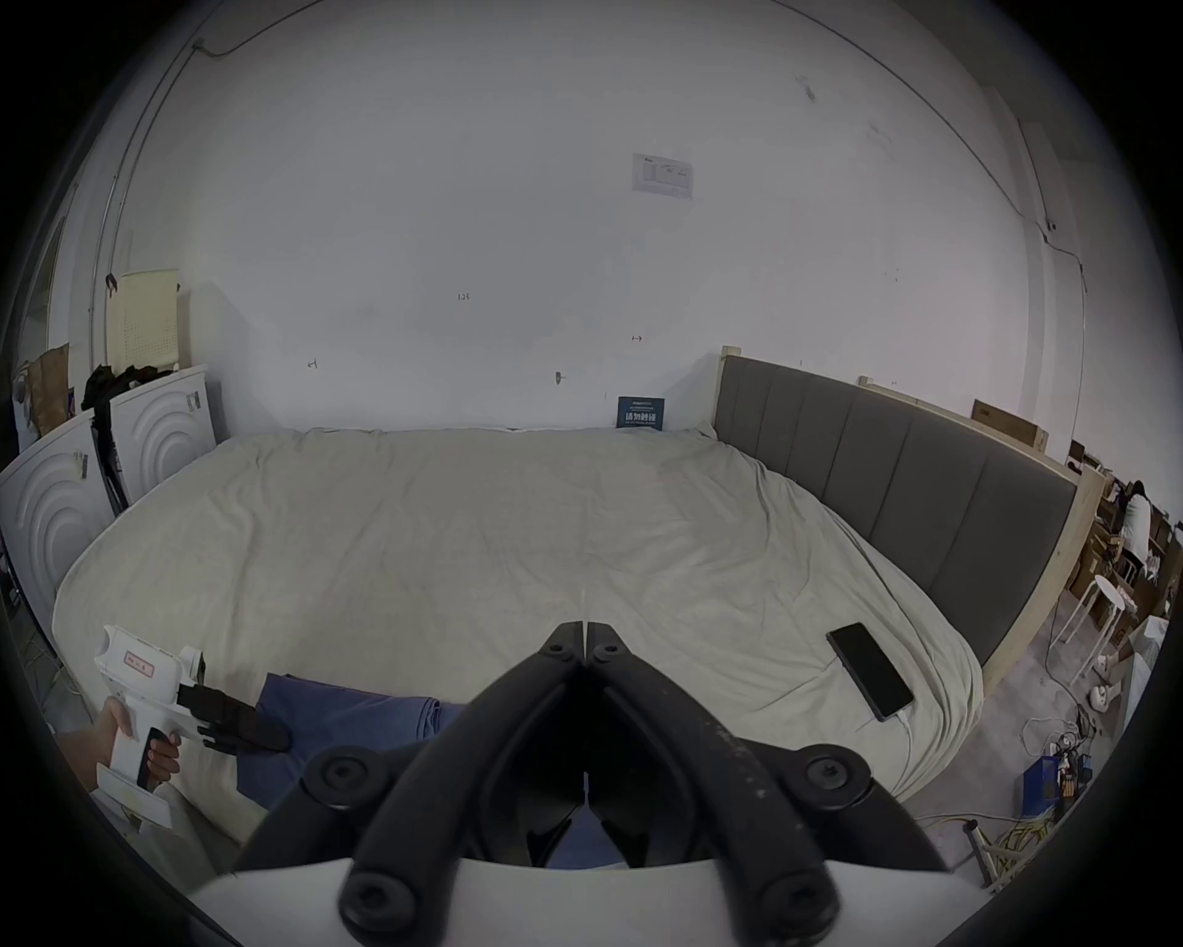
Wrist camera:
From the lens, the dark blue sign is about 127.4 centimeters away.
